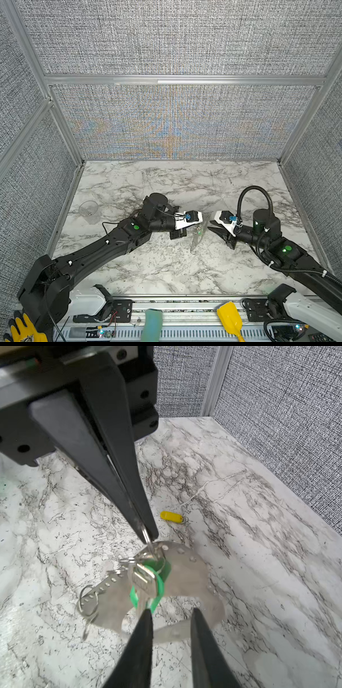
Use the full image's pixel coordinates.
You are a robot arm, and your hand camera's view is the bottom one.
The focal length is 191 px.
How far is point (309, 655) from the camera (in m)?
0.285
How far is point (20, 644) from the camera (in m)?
0.234
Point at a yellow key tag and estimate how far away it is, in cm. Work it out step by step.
Position in the image: (171, 517)
Endpoints: (160, 514), (183, 520)
Apparent span = √((183 − 160)² + (520 − 514)²) = 24 px
Physical span ≈ 5.2 cm
Depth = focal length × physical span ÷ apparent span = 191 × 5.2 ÷ 24 = 41.4 cm
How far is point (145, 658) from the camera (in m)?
0.069
